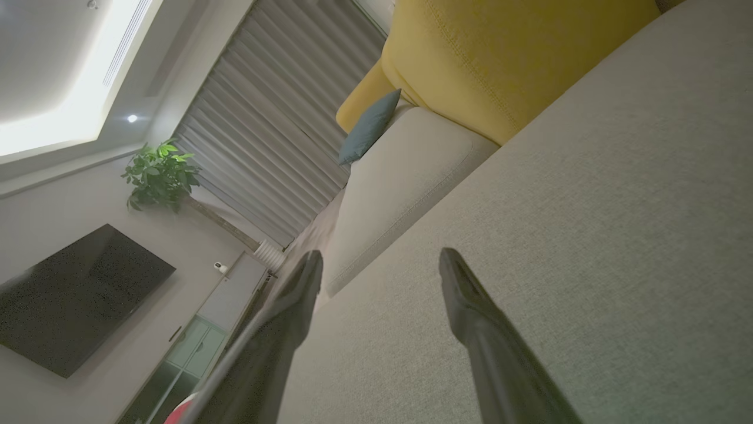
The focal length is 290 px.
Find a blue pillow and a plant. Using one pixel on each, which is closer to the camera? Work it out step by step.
Blue pillow: pixel (367, 131), depth: about 167.9 cm
Plant: pixel (160, 172), depth: about 308.6 cm
Comparison: 167.9 < 308.6
Closer to the camera: blue pillow
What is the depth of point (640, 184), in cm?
20.5
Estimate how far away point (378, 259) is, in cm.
49.1
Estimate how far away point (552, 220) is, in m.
0.247
